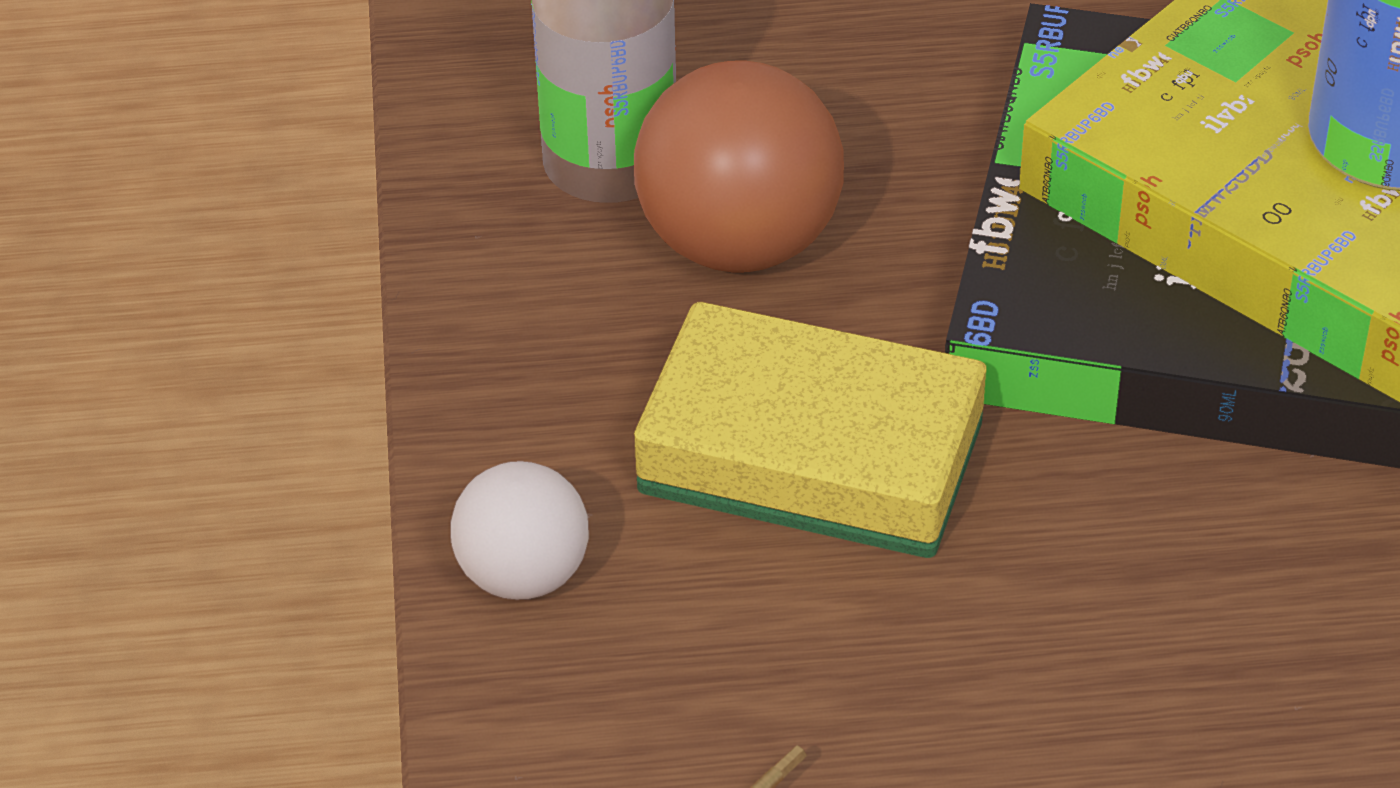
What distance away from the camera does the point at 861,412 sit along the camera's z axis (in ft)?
3.057

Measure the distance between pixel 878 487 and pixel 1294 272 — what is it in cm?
14.2

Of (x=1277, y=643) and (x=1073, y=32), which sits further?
(x=1073, y=32)

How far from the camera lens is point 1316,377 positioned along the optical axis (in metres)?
0.942

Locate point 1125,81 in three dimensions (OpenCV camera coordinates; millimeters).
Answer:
(134, -99, 994)

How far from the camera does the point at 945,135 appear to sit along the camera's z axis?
1057 mm

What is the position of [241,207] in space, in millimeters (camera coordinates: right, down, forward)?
(-326, -133, 2239)

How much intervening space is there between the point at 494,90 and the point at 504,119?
16mm

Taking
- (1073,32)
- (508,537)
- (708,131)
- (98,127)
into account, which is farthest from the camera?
(98,127)

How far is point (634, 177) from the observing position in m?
0.996

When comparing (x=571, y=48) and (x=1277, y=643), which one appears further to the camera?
(x=571, y=48)

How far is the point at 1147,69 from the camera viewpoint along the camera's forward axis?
0.998m

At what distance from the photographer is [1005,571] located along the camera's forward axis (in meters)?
0.923

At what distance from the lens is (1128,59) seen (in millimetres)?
1002

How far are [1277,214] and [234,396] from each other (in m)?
1.258

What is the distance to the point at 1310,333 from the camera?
94.5 cm

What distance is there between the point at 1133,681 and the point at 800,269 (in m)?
0.193
